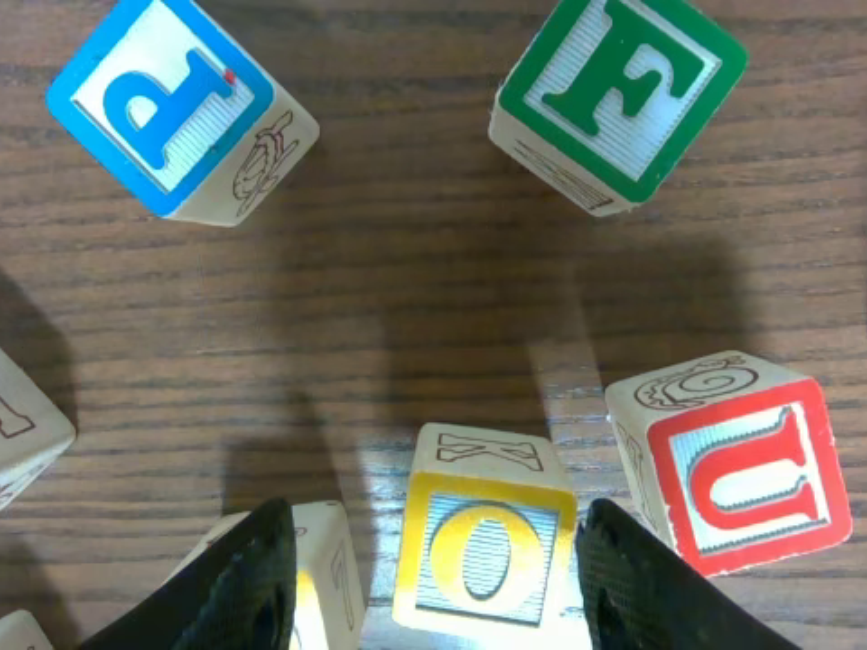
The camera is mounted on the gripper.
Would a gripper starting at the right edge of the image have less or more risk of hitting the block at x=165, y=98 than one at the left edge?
less
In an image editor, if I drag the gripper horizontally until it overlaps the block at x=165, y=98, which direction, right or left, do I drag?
left
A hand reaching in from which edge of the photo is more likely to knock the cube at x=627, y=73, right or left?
right
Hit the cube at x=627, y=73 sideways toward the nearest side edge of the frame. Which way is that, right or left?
right
